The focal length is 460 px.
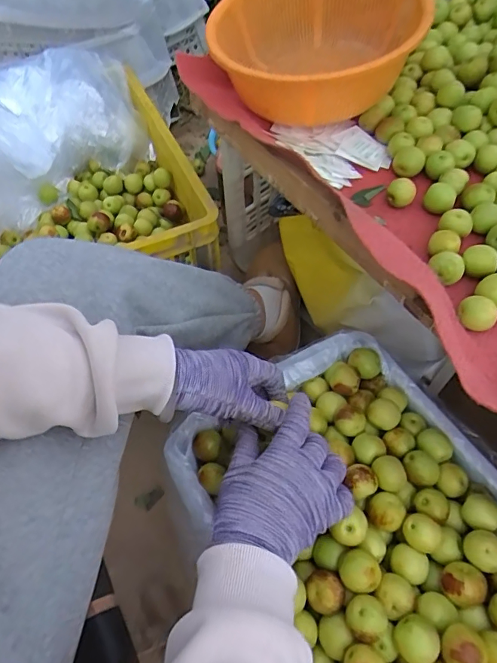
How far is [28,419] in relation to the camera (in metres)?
0.335

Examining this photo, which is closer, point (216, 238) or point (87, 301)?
point (87, 301)

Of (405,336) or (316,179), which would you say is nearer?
(316,179)

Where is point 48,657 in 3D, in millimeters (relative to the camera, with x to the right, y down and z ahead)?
(-140, 227, 318)

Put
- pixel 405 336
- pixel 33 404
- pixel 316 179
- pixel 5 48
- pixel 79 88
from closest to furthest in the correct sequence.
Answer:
pixel 33 404 < pixel 316 179 < pixel 405 336 < pixel 79 88 < pixel 5 48

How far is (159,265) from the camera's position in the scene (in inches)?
20.86

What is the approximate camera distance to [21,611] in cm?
31.7

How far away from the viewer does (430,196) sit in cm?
50.5

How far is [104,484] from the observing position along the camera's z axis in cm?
41.5

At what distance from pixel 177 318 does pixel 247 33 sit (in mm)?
445

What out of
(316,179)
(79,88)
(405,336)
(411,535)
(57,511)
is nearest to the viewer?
(57,511)

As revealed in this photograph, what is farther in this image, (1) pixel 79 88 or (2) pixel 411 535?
(1) pixel 79 88

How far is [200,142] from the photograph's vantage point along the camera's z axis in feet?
3.955

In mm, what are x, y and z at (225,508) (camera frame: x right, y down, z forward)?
(-19, 142, 373)

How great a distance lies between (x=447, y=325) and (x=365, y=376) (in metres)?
0.159

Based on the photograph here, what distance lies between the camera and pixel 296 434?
1.312 feet

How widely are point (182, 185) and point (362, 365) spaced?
42.3cm

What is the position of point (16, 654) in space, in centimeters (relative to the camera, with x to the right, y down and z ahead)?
(-15.4, 21.4, 30.1)

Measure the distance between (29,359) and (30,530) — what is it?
0.438 feet

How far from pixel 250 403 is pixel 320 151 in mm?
340

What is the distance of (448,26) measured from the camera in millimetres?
679

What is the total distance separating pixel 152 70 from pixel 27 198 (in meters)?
0.530

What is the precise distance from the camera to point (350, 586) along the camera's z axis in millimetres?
404
